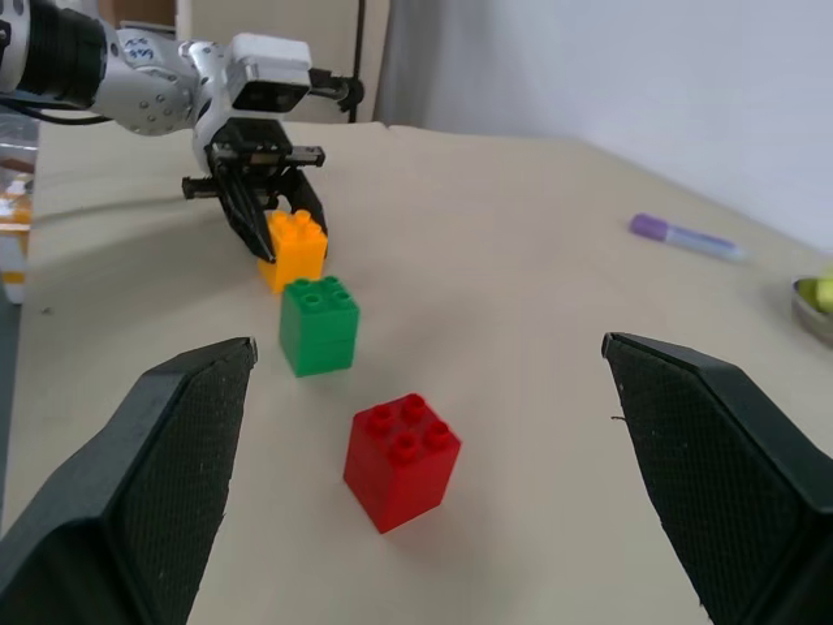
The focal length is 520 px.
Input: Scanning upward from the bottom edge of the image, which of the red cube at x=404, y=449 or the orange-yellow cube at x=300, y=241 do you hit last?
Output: the orange-yellow cube
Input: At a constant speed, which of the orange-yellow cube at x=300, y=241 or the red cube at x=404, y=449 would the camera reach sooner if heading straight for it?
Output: the red cube
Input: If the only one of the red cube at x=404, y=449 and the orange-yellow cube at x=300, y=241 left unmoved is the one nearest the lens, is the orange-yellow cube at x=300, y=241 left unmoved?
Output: no
